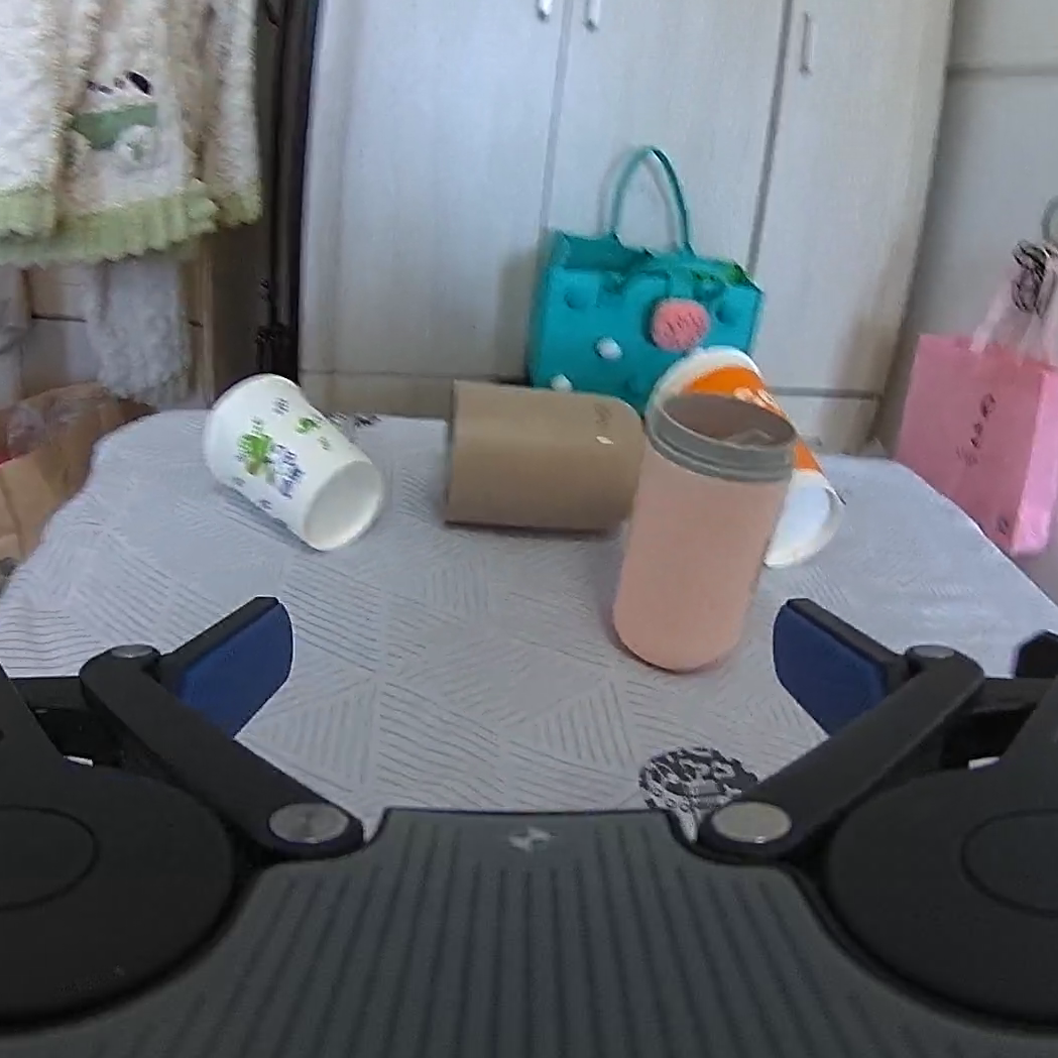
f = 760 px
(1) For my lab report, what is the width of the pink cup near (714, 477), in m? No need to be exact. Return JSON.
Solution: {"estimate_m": 0.06}
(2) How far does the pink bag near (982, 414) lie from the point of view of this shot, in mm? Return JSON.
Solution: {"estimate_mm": 965}
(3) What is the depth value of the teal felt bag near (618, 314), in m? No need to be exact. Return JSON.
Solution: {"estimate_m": 0.94}
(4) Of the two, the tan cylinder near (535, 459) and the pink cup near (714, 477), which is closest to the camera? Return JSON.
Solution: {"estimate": "pink cup"}
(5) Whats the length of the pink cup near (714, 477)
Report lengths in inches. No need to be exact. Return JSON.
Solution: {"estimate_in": 5}
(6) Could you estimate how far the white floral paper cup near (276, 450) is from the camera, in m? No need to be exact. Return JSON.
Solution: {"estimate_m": 0.36}
